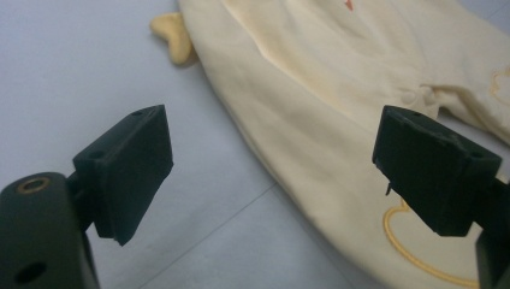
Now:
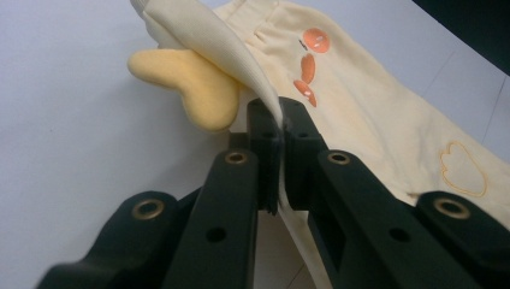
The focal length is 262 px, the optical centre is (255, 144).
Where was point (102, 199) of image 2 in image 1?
[119, 88]
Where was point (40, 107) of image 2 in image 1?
[78, 22]
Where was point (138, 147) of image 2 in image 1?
[153, 54]
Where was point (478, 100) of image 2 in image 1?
out of view
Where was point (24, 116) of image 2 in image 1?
[66, 27]
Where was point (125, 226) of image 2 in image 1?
on the gripper
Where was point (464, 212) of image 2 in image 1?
on the gripper
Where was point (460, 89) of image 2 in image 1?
out of view
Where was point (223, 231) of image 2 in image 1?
on the gripper
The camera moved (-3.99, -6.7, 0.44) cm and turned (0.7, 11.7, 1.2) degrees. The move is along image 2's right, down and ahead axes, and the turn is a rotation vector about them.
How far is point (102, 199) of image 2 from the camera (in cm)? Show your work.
Same point in image 1: (119, 88)
Lens distortion: small
Corrected for the turn = (119, 88) rotated by (-0.7, -11.7, -1.2) degrees = (41, 87)
Shift in y = 87 - 199 = -112 px
Pixels from centre = 87 - 144 = -57 px
Depth = (focal length * move down - pixels from centre * move ahead) / shift = (262 * (-6.7) - (-57) * 0.44) / (-112) = (-1755.4 - (-25.08)) / (-112) = -1730.32 / (-112) = 15.4 cm
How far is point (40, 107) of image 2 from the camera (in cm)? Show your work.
Same point in image 1: (78, 22)
Lens distortion: small
Corrected for the turn = (78, 22) rotated by (-0.7, -11.7, -1.2) degrees = (-16, 8)
Shift in y = 8 - 107 = -99 px
Pixels from centre = 8 - 144 = -136 px
Depth = (focal length * move down - pixels from centre * move ahead) / shift = (262 * (-6.7) - (-136) * 0.44) / (-99) = (-1755.4 - (-59.84)) / (-99) = -1695.56 / (-99) = 17.1 cm
